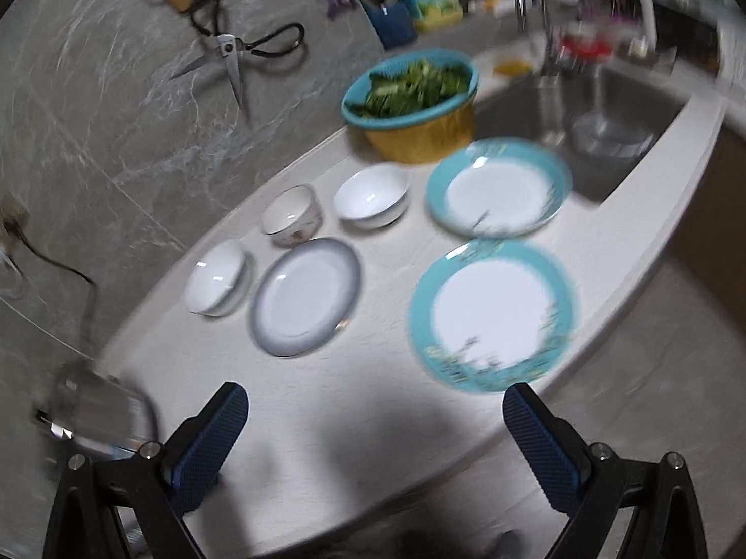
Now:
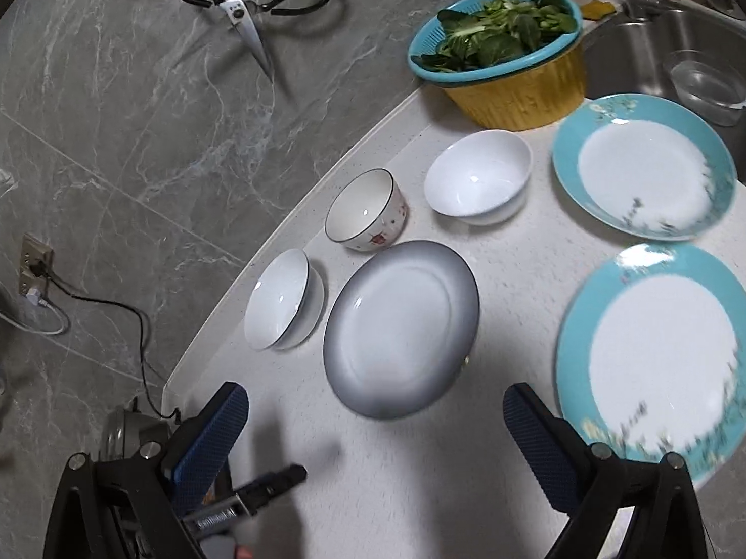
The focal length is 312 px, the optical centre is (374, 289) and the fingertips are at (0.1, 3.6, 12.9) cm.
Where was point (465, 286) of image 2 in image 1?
[353, 269]
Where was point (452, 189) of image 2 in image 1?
[353, 202]
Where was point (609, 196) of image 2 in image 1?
[465, 211]
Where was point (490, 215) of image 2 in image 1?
[375, 221]
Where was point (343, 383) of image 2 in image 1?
[261, 336]
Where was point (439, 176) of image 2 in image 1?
[346, 193]
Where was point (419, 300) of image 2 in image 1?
[320, 279]
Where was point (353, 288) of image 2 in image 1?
[274, 271]
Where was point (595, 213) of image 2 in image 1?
[447, 220]
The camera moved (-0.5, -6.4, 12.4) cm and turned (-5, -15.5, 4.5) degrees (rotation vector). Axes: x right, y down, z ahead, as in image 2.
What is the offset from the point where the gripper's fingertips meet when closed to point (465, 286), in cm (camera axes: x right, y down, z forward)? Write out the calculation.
Same point in image 1: (353, 269)
Lens distortion: small
With the camera's turn undone = (353, 269) rotated by (5, 15.5, -4.5) degrees = (436, 239)
Disparity in y = 239 - 286 = -47 px
Pixels from centre = 239 - 289 = -50 px
Depth = (focal length * move down - pixels from centre * move ahead) / disparity = (312 * (-6.4) - (-50) * 12.4) / (-47) = (-1996.8 - (-620)) / (-47) = -1376.8 / (-47) = 29.3 cm
Right of the camera: about 8.9 cm
Down from the camera: about -0.3 cm
From the fingertips = (right, down, depth) - fingertips = (8.9, -0.3, 29.3) - (0.1, 3.6, 12.9) = (8.8, -3.9, 16.4) cm
Between the fingers? no
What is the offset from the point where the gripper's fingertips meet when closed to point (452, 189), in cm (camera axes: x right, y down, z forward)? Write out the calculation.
Same point in image 1: (353, 202)
Lens distortion: too large to triangulate
Estimated depth: about 30.5 cm
Right of the camera: about 8.1 cm
Down from the camera: about -10.4 cm
From the fingertips = (right, down, depth) - fingertips = (8.1, -10.4, 30.5) - (0.1, 3.6, 12.9) = (8.0, -14.0, 17.6) cm
Between the fingers? no
